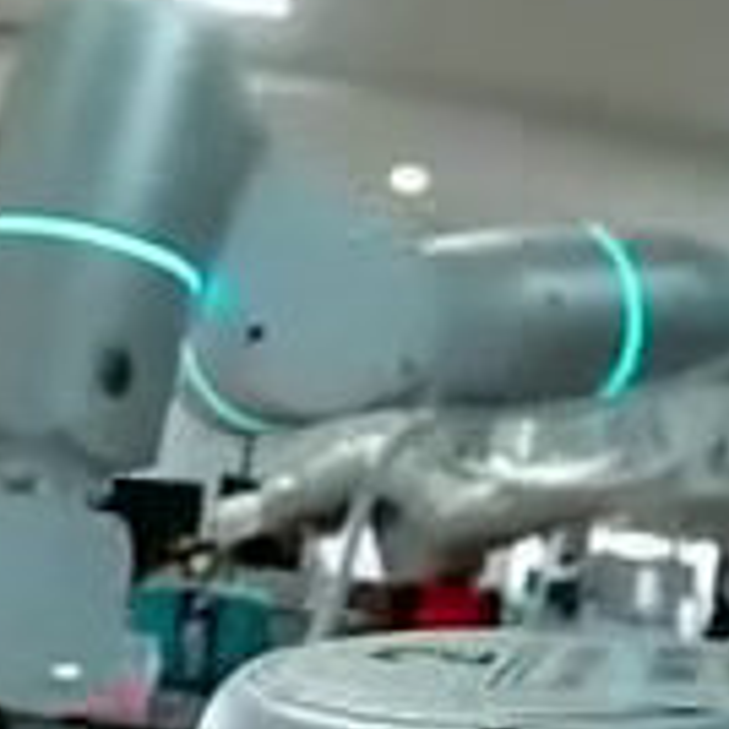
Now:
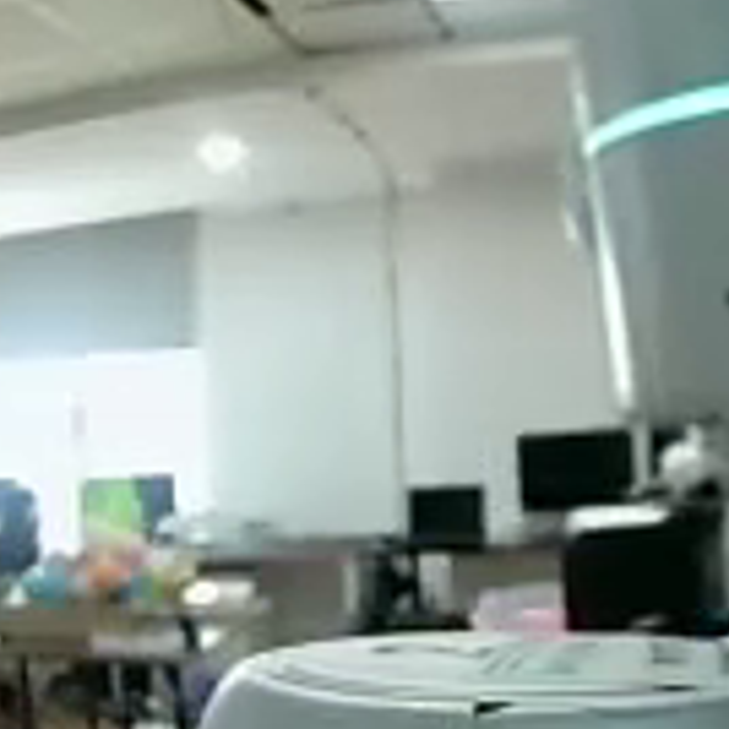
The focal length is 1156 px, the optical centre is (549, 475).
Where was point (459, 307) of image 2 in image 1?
hidden
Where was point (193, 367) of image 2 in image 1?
out of view
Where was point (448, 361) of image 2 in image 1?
hidden
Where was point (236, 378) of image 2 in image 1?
out of view
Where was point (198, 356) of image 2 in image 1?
out of view
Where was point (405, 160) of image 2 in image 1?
hidden
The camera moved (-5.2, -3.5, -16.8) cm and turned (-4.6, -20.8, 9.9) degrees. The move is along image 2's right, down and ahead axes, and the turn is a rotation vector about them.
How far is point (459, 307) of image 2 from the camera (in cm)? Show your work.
In image 1: hidden, so can't triangulate
Estimated depth ≈ 492.3 cm
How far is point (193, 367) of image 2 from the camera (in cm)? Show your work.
In image 1: out of view, so can't triangulate
Estimated depth ≈ 504.1 cm
